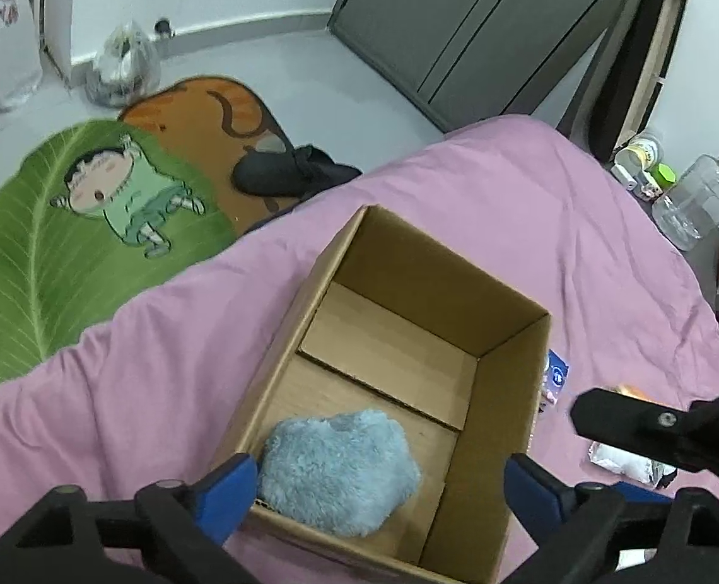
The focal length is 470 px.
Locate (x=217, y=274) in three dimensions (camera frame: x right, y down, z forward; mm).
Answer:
(-105, -14, 340)

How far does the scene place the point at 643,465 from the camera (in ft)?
1.194

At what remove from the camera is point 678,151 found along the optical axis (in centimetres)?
94.1

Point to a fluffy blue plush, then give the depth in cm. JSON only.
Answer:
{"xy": [340, 471], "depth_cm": 23.0}

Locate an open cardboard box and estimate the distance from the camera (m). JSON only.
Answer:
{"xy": [504, 383], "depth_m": 0.322}

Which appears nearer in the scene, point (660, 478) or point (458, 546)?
point (458, 546)

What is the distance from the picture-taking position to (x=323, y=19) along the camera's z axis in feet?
4.800

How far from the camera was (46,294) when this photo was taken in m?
0.708

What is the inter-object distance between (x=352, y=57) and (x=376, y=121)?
0.341 m

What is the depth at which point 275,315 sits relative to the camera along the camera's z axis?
1.093ft

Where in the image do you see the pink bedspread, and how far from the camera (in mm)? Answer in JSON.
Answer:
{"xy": [72, 408], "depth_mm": 254}

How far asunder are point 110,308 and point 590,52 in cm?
123.6

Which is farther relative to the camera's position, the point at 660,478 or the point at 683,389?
the point at 683,389

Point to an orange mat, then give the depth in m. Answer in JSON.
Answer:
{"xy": [210, 111], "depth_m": 1.081}

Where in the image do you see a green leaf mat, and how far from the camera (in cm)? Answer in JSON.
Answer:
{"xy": [59, 256], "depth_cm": 75.3}

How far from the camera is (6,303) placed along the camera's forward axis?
66.7 cm

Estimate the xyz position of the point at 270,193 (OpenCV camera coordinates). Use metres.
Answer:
(-0.193, -0.215, 0.991)

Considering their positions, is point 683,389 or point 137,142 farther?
point 137,142

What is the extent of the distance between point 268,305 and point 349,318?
6.4cm

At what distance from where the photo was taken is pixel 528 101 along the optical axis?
3.882 feet

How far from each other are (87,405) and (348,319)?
201mm

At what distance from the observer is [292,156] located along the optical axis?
99.4cm
